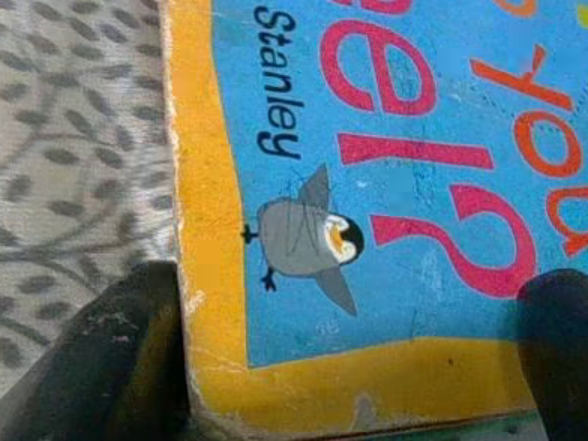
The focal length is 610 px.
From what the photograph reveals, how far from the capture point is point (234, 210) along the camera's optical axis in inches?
3.65

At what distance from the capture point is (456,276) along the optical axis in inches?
4.03

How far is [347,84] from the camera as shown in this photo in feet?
0.37

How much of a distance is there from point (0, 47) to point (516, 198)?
0.317ft

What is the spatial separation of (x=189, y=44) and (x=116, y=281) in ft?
0.14

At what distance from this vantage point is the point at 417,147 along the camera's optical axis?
11.1 cm

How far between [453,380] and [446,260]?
2.0 cm

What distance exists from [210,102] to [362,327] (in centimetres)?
4.3

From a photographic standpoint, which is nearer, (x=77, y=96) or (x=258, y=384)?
(x=258, y=384)

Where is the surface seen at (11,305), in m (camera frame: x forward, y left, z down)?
(0.090, 0.041, 0.012)

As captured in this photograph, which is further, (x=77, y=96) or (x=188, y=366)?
(x=77, y=96)

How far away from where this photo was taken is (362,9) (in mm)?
120

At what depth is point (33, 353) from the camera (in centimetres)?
8.7

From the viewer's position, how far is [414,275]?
99mm

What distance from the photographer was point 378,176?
105 millimetres

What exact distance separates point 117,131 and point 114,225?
0.02 metres

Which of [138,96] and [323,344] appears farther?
[138,96]

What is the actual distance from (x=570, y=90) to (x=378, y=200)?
6.2 cm

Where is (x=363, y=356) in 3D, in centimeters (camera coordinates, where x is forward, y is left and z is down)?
(9.0, -1.0, 2.0)

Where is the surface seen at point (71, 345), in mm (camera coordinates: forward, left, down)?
(72, 26, 15)

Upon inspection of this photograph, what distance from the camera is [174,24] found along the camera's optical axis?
4.14 inches
